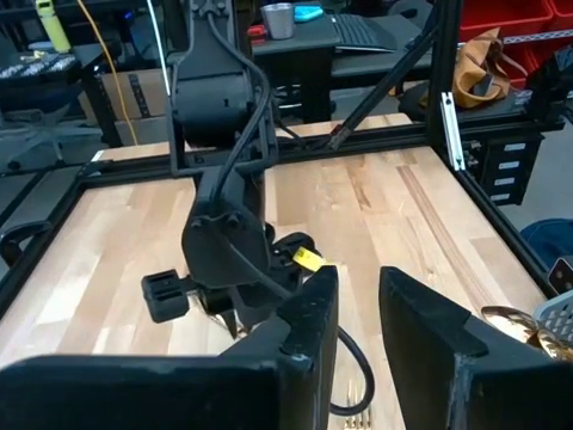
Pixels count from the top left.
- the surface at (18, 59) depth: 213 centimeters
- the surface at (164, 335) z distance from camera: 49 centimeters
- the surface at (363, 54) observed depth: 112 centimeters
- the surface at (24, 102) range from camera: 279 centimeters
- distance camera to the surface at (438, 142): 77 centimeters
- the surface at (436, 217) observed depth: 60 centimeters
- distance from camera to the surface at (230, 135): 31 centimeters
